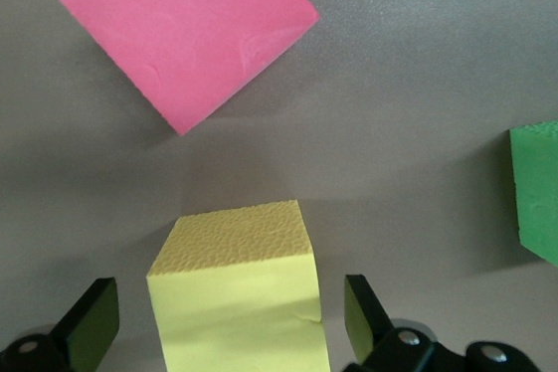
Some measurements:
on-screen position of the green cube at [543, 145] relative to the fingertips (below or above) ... Above.
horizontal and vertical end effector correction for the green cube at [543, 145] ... Right 0.134 metres, up 0.058 metres.
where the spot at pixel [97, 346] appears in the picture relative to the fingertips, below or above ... Below.
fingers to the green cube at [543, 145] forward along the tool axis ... 0.005 metres.
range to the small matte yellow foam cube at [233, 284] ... 0.136 metres.
